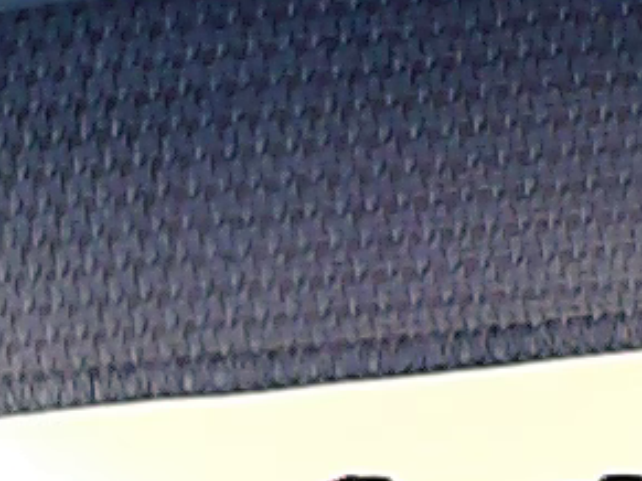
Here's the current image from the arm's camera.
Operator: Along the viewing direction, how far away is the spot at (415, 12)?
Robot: 295 mm
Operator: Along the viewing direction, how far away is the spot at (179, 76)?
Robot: 303 mm
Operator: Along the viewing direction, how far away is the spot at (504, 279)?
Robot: 299 mm
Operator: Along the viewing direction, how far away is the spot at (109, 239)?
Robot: 308 mm
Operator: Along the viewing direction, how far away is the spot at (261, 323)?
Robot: 305 mm
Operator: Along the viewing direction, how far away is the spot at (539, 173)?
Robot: 296 mm
